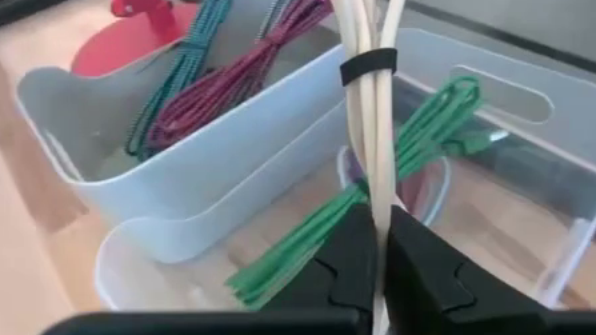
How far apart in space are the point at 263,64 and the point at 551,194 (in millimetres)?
186

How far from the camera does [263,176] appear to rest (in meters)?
0.240

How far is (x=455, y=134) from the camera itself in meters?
0.207

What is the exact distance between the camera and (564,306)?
19.7 cm

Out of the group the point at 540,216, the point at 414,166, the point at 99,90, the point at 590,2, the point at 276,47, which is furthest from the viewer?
the point at 590,2

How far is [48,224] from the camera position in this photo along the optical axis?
29.9 centimetres

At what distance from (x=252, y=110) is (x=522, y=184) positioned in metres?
0.157

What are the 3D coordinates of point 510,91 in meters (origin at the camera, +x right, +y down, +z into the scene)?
(0.109, -0.039, 0.215)

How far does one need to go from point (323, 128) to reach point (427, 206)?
2.93 inches

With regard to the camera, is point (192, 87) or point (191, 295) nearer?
point (191, 295)

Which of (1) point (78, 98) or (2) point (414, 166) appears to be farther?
(1) point (78, 98)

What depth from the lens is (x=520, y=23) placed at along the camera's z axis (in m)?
1.941

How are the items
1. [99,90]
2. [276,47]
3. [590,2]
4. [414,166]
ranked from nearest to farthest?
1. [414,166]
2. [276,47]
3. [99,90]
4. [590,2]

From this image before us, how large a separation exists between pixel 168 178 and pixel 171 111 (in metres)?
0.086

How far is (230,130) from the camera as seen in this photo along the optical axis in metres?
0.214

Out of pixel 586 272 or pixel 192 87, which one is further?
pixel 192 87

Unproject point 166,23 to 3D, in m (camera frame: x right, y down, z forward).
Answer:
(-0.118, -0.131, 0.401)

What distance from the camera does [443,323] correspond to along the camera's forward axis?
0.060 metres

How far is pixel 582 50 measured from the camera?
1.730 metres

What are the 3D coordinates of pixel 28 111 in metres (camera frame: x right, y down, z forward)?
(-0.148, -0.031, 0.253)

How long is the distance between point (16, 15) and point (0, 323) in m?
0.431

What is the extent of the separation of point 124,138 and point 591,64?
1911 millimetres

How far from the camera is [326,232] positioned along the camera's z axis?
0.679 feet
